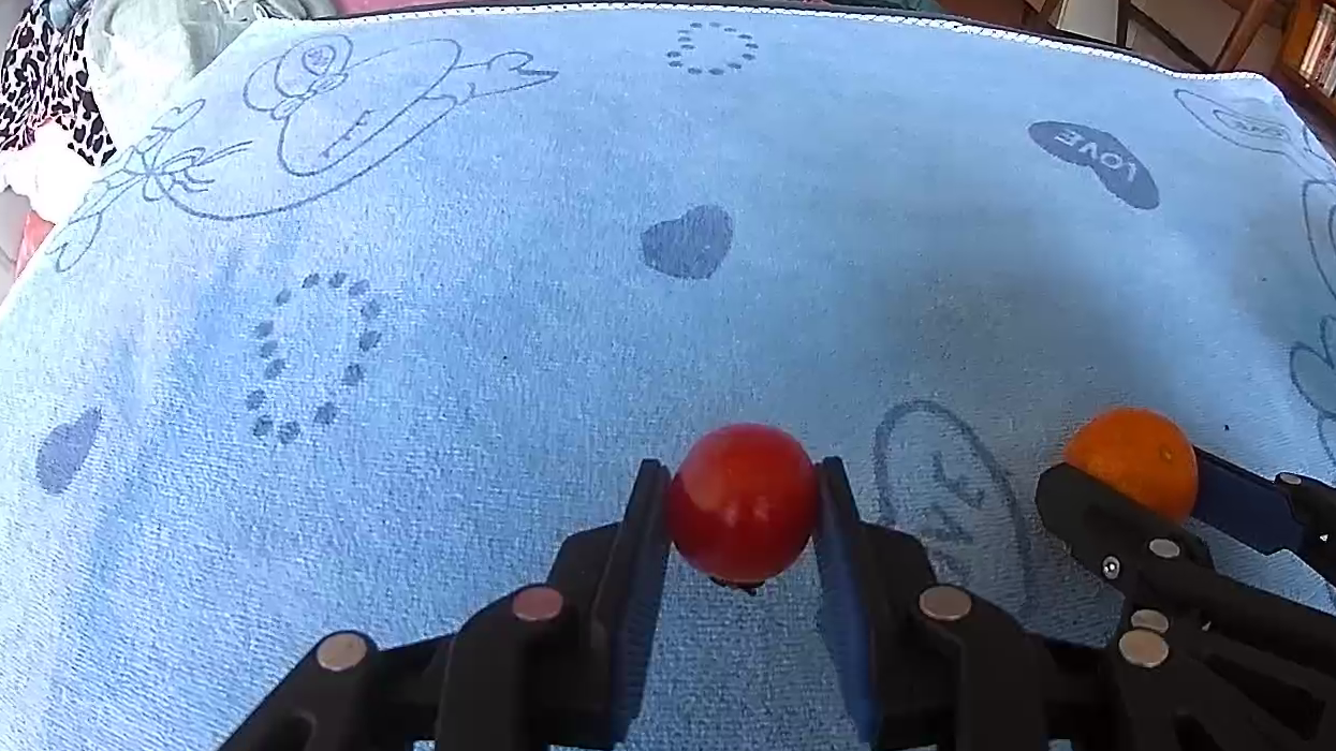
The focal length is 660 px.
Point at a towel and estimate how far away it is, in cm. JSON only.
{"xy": [641, 352], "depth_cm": 18.7}
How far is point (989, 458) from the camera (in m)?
0.172
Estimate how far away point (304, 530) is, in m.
0.134
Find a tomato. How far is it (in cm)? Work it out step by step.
Location: (743, 503)
Edge pixels: (700, 572), (789, 434)
Size in pixels = sqrt((789 - 700)^2 + (572 - 434)^2) = 164 px
Physical size: about 2.9 cm
Distance = focal length * physical size / size in pixels = 660 * 2.9 / 164 = 11.7 cm
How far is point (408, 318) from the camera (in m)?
0.184
